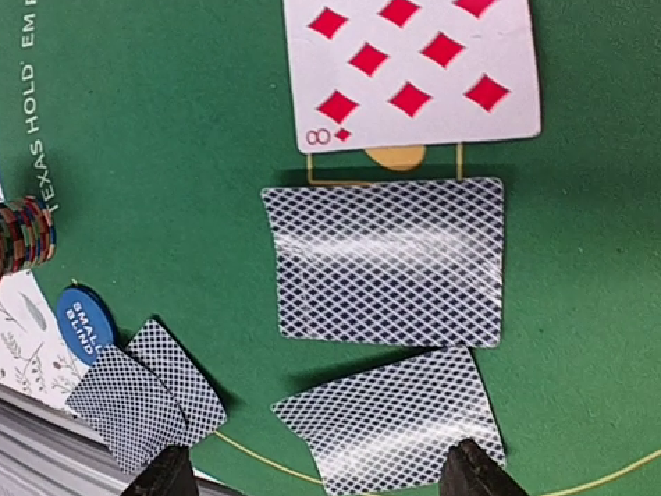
Q1. Compute the depth of the spot at pixel [359, 191] in camera coordinates. I need it in centimetres. Just the number.
A1. 16.0

Q2. the depth at the spot at pixel [567, 172]? I need it in centimetres. Just the number.
A2. 14.1

Q3. Range to the spot at pixel [621, 427]? I need it in centimetres. Just the number.
A3. 15.5

Q4. Estimate the distance that separates the spot at pixel [651, 64] and the spot at pixel [359, 191]. I need it in centimetres. Just the number.
A4. 11.0

Q5. How far does the spot at pixel [651, 64] lie from the point of view of this shot? I need it in centimetres. Just the number.
A5. 12.2

Q6. Check whether the distance from the camera to the spot at pixel [393, 106] is below 9 centimeters. True or false?
A6. False

